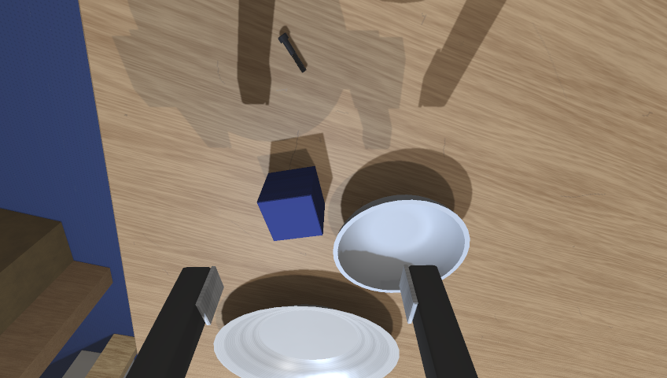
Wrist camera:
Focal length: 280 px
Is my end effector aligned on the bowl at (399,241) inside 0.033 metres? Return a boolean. False
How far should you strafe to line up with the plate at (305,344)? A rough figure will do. Roughly 2 centimetres to the left.
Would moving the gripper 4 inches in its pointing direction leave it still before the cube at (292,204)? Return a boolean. False
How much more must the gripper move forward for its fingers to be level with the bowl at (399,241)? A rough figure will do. 7 centimetres from the fingertips.
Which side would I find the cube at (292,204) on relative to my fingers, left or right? That's left.
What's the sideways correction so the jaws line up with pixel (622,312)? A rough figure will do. Around 28 centimetres to the right.
